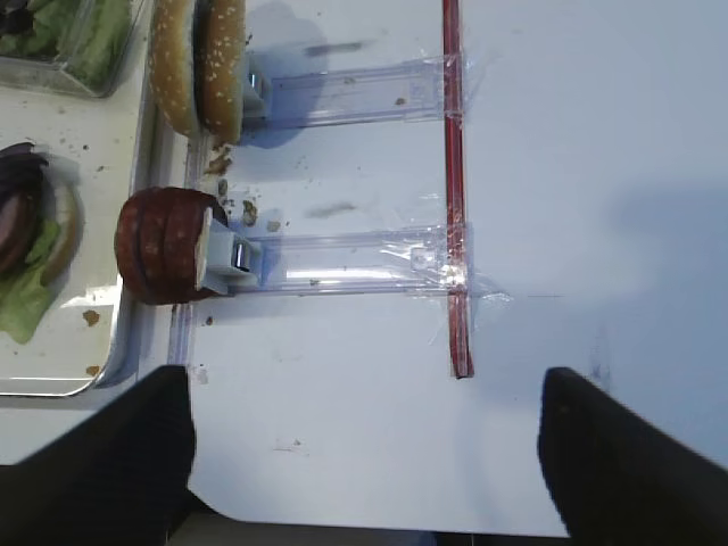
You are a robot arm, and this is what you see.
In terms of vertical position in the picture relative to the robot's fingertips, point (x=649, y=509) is further down.
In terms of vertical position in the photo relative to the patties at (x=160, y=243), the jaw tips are further down.
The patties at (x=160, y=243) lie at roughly 11.4 inches from the camera.
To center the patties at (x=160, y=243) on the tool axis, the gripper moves 4.2 inches to the left and 1.0 inches down.
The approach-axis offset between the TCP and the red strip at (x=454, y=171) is 8.9 inches.
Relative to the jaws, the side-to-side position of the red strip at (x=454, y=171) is 2.1 inches to the right.
